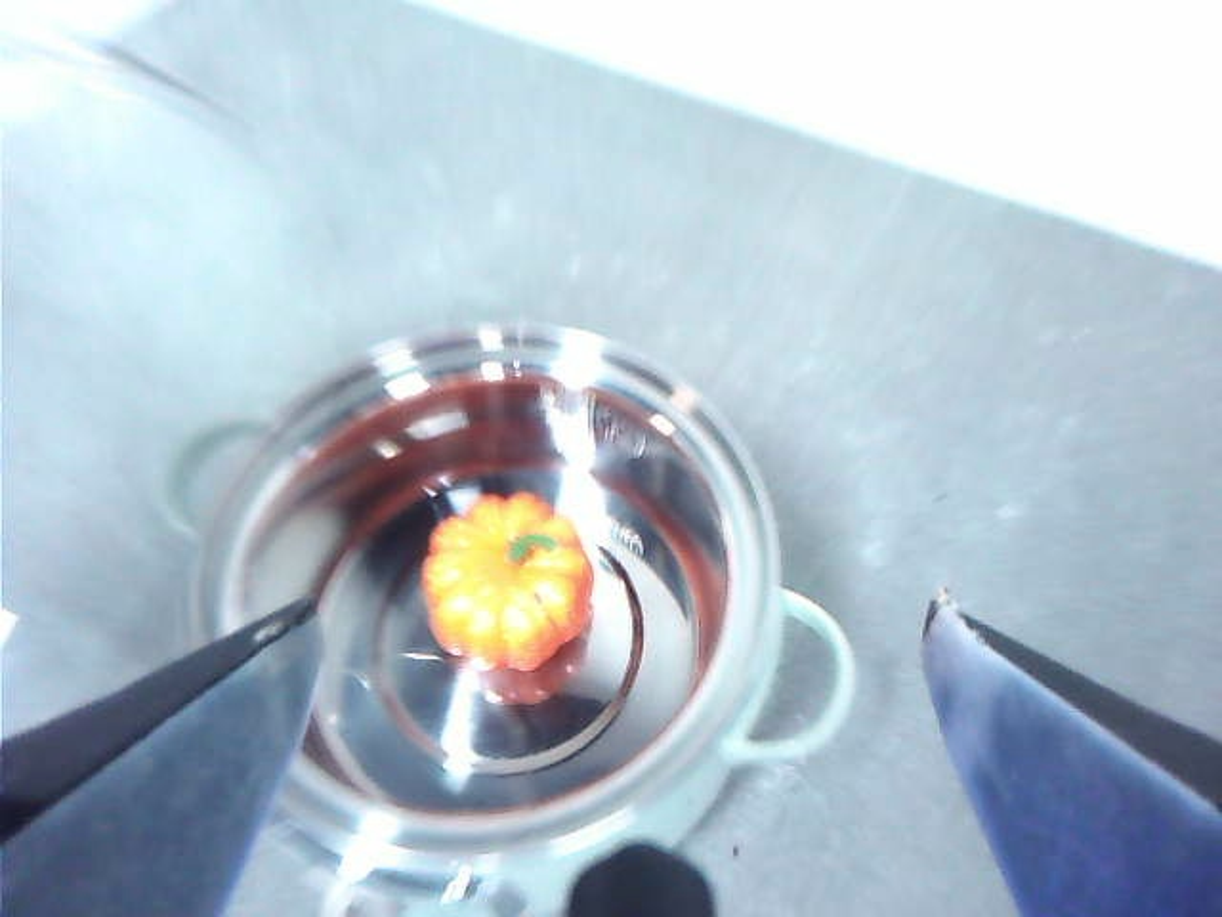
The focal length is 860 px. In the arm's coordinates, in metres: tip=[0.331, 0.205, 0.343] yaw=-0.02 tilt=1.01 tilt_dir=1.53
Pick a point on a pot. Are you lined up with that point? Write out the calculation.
Pot: at (753, 554)
Spot straight below the gripper: (596, 884)
Offset right in the image ≈ 0.060 m
Offset up in the image ≈ 0.119 m
Image right, in the arm's axes = (cos(yaw), sin(yaw)) = (cos(-0.02), sin(-0.02)) = (1.000, -0.020)
Image up, in the arm's axes = (-sin(yaw), cos(yaw)) = (0.020, 1.000)
Move = offset right * image right + offset up * image up = 0.060 * (1.000, -0.020) + 0.119 * (0.020, 1.000) = (0.062, 0.118) m
Goal = tip + move = (0.331, 0.205) + (0.062, 0.118) = (0.393, 0.323) m
Distance to move = sqrt(0.062^2 + 0.118^2) = 0.133 m
Lined up (within 0.02 m)? 0.133 >= 0.02, so no
